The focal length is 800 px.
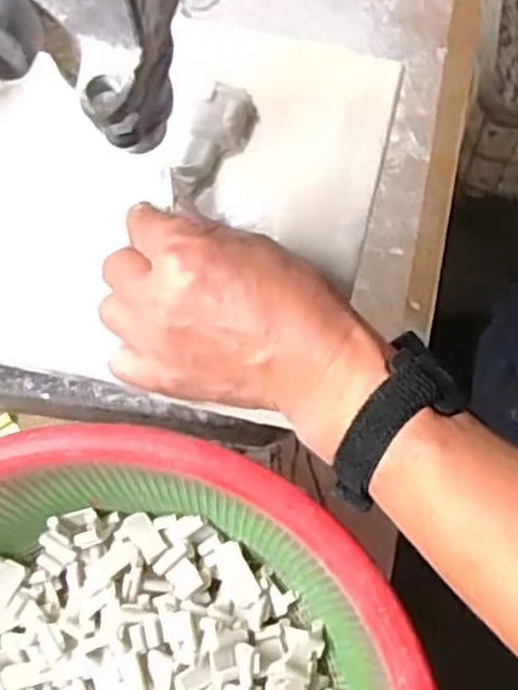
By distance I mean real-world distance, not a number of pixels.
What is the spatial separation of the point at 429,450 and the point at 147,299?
0.141 metres

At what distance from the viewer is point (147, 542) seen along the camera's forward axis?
24.01 inches

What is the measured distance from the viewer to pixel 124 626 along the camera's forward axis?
0.570m

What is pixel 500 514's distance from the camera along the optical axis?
0.302 m

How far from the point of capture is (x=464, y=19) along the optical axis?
0.784m

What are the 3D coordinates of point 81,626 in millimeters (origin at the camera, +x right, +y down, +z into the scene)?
(-134, 214, 591)

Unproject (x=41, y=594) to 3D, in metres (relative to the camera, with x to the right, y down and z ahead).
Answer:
(-0.170, 0.198, 0.619)

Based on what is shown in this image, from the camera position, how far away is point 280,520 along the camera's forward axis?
19.69 inches

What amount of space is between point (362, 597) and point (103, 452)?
0.190 m

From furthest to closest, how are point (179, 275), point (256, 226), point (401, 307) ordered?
point (401, 307) → point (256, 226) → point (179, 275)

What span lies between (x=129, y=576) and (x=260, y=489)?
0.529 feet

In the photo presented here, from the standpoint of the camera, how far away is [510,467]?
31.6 cm

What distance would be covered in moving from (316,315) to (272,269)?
0.093 feet

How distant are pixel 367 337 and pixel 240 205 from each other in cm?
13.1

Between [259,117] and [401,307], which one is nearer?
[259,117]

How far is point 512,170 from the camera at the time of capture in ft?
3.938

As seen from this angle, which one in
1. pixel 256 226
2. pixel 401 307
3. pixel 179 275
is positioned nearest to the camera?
pixel 179 275

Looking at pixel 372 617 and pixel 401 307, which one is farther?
pixel 401 307

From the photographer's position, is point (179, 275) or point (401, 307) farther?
point (401, 307)

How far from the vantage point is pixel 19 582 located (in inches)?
24.11

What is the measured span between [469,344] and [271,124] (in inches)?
33.40

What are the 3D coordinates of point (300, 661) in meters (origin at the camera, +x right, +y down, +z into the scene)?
(0.031, 0.240, 0.579)

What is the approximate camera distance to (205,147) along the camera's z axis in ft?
1.471
